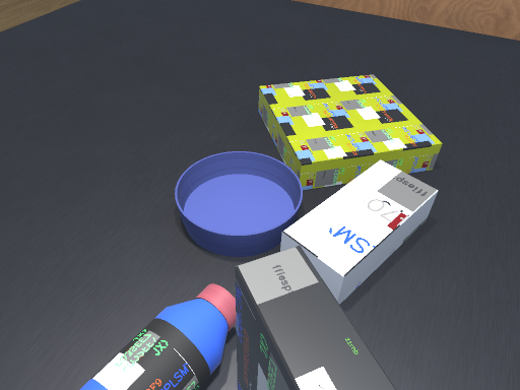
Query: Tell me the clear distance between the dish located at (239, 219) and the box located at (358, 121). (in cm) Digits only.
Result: 1.0
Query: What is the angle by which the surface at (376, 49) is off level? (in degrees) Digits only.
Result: 0
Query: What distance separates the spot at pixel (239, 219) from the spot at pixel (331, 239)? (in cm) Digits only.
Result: 8.8
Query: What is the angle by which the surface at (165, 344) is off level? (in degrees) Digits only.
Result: 6
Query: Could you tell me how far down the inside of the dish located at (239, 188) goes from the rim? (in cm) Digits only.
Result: 2.3
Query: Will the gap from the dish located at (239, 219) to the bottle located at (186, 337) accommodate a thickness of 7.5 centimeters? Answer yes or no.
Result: No
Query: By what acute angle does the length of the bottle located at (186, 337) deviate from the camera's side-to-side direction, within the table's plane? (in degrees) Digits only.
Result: 54
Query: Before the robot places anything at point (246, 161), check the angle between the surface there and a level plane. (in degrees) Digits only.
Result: 82
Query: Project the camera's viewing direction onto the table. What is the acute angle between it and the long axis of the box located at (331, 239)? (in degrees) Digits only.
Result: 44
